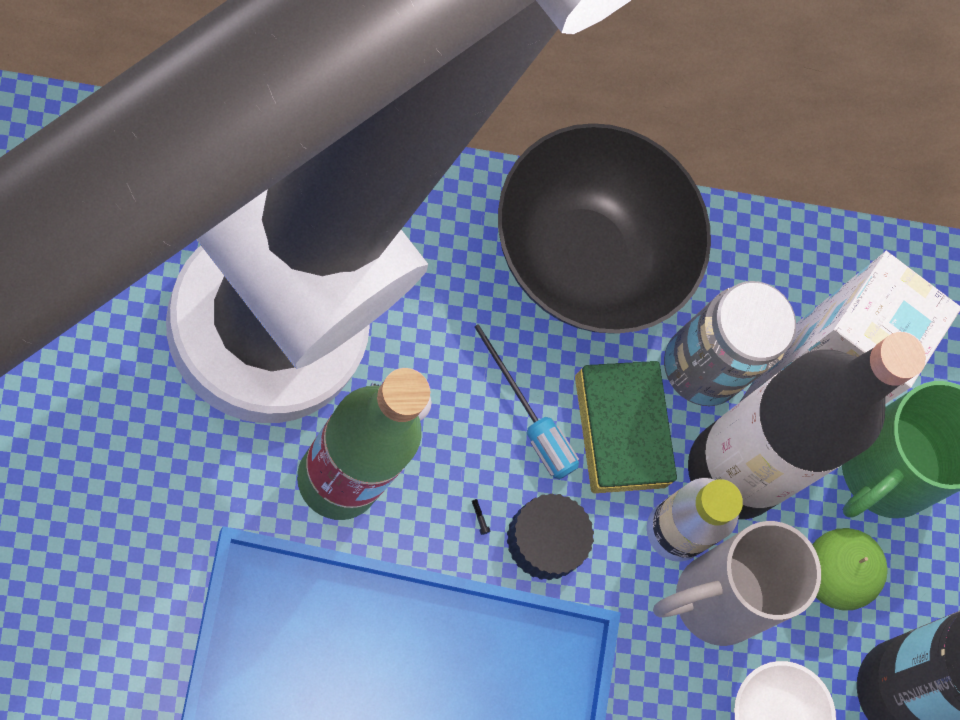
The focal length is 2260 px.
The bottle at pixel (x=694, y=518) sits 1.57m from the camera.
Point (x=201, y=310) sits 1.58m from the camera.
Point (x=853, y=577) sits 1.62m from the camera.
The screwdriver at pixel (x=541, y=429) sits 1.63m from the camera.
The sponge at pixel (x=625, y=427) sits 1.64m from the camera.
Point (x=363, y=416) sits 1.43m from the camera.
